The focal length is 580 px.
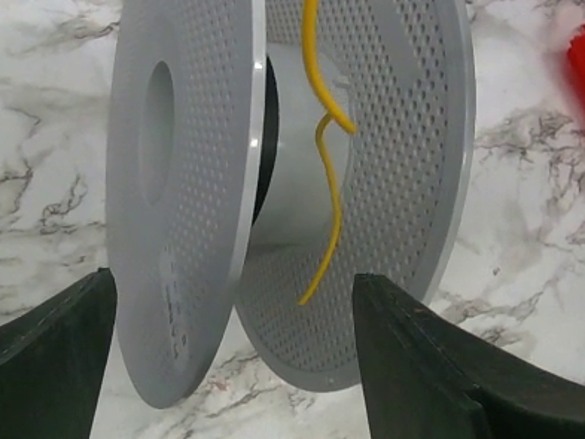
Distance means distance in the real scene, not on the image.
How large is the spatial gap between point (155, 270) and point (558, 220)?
0.369 metres

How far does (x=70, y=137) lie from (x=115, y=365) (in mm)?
122

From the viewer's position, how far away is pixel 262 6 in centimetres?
13.5

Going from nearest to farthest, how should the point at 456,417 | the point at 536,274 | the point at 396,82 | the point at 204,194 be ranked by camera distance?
1. the point at 456,417
2. the point at 204,194
3. the point at 396,82
4. the point at 536,274

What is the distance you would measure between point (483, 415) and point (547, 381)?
0.058 feet

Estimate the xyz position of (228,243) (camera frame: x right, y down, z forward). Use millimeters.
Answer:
(-16, 6, 140)

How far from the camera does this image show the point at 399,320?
0.371ft

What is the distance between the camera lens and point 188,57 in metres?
0.171

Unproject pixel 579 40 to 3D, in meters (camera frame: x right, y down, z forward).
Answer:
(0.221, -0.138, 0.457)

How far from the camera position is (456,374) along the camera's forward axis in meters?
0.086

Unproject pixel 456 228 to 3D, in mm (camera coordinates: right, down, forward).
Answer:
(46, 2, 165)

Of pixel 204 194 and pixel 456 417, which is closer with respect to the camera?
pixel 456 417

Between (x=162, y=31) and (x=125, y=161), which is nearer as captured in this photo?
(x=162, y=31)

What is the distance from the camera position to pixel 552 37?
19.14 inches

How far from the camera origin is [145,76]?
0.707 feet

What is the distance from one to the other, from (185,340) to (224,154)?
0.058 meters

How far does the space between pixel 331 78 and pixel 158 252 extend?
0.087 meters

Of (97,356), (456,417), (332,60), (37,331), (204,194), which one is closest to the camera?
(456,417)

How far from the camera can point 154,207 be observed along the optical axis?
200mm

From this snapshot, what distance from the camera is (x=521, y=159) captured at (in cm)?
45.2

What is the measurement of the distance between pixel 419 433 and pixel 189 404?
23.8 centimetres

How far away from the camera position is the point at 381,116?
0.629 feet

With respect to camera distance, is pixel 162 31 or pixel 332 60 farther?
pixel 332 60
